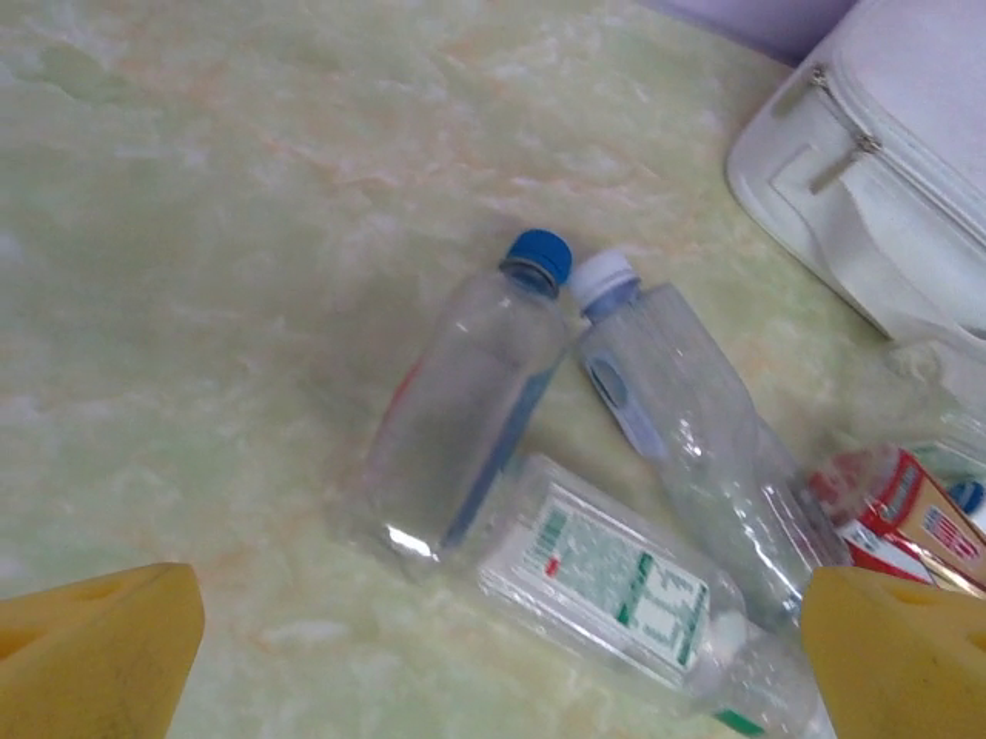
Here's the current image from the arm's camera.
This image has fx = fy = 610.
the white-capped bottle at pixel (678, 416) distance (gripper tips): 181 mm
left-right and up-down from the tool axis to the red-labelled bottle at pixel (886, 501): 165 mm right; 102 mm down
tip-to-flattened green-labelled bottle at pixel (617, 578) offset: 40 mm right; 93 mm down; 80 mm forward
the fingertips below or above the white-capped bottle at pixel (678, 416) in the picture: below
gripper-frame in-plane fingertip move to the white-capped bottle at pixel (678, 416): 75 mm right; 71 mm down
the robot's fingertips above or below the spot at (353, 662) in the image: above
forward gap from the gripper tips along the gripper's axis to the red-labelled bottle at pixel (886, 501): 131 mm
